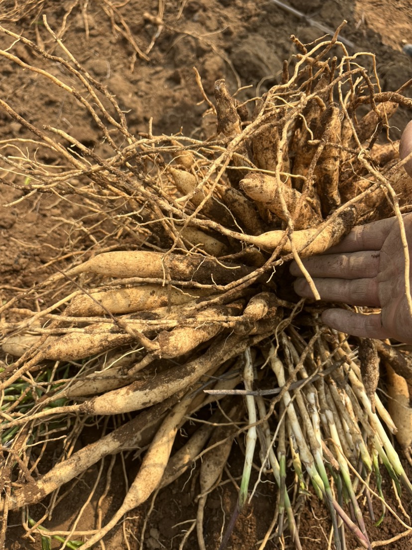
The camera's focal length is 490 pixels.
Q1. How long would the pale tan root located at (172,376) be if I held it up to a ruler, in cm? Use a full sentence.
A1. Based on the photo, the length of the pale tan root located at (172,376) is estimated at 16.0 cm.

